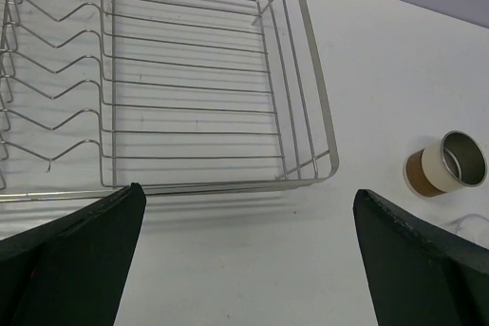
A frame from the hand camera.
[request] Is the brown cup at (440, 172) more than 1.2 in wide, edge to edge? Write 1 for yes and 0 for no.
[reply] 1
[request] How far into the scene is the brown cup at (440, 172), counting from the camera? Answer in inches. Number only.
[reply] 18.9
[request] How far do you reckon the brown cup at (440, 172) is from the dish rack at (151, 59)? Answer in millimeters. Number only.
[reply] 396
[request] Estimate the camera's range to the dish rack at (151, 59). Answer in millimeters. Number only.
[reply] 464
